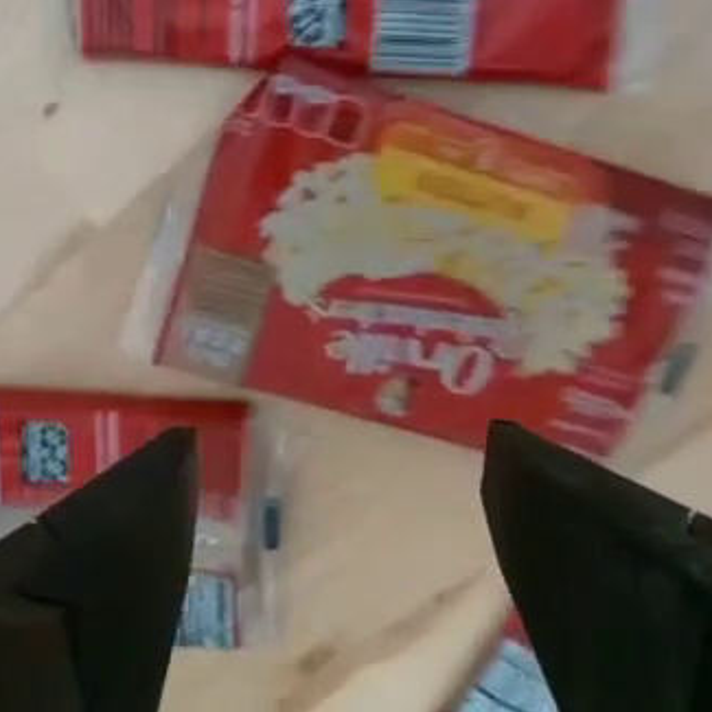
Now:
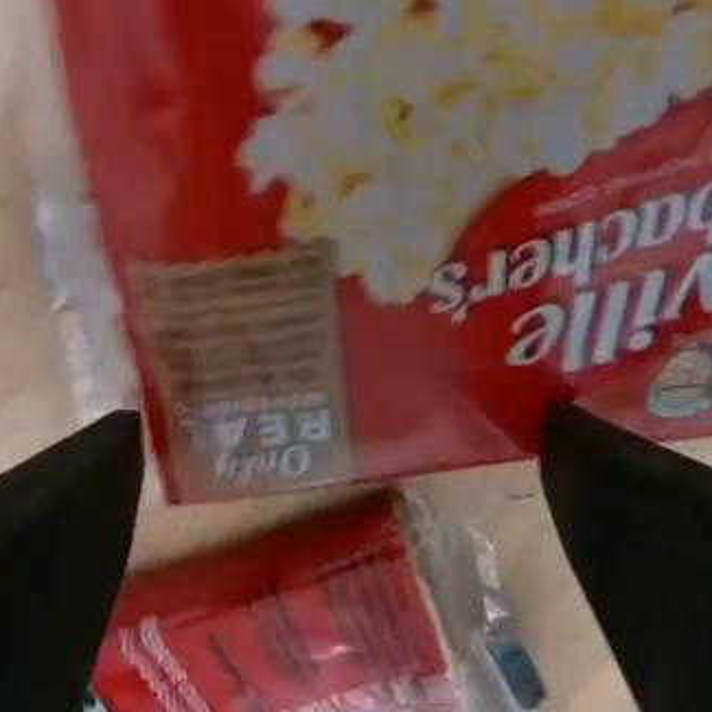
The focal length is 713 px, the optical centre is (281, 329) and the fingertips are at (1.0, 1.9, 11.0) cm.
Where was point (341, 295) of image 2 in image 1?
[271, 293]
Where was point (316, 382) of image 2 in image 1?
[245, 325]
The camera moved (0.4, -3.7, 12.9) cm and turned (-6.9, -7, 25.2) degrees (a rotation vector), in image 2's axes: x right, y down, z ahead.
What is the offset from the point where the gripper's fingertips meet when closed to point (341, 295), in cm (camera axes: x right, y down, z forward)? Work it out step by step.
Match in image 1: (271, 293)
Lens distortion: small
Corrected for the turn = (271, 293) rotated by (6.9, 7, -25.2) degrees = (323, 197)
Shift in y = 197 - 295 = -98 px
Pixels from centre = 197 - 329 = -132 px
Depth = (focal length * move down - pixels from centre * move ahead) / shift = (713 * (-3.7) - (-132) * 12.9) / (-98) = (-2638.1 - (-1702.8)) / (-98) = -935.3 / (-98) = 9.5 cm
Right of the camera = (x - centre x) * depth / focal length = (341 - 281) * 9.5 / 713 = 0.8 cm
Down from the camera = (y - centre y) * depth / focal length = (295 - 329) * 9.5 / 713 = -0.5 cm
From the fingertips = (right, down, depth) - fingertips = (0.8, -0.5, 9.5) - (1.0, 1.9, 11.0) = (-0.2, -2.4, -1.5) cm
Is that point where the fingertips would close? no
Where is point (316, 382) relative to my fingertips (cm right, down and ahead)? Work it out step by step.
Match in image 1: (245, 325)
Lens distortion: small
Corrected for the turn = (245, 325) rotated by (6.9, 7, -25.2) degrees = (313, 238)
Shift in y = 238 - 382 = -144 px
Pixels from centre = 238 - 329 = -91 px
Depth = (focal length * move down - pixels from centre * move ahead) / shift = (713 * (-3.7) - (-91) * 12.9) / (-144) = (-2638.1 - (-1173.9)) / (-144) = -1464.2 / (-144) = 10.2 cm
Right of the camera = (x - centre x) * depth / focal length = (316 - 281) * 10.2 / 713 = 0.5 cm
Down from the camera = (y - centre y) * depth / focal length = (382 - 329) * 10.2 / 713 = 0.8 cm
From the fingertips = (right, down, depth) - fingertips = (0.5, 0.8, 10.2) - (1.0, 1.9, 11.0) = (-0.5, -1.1, -0.8) cm
Is that point where the fingertips would close? maybe
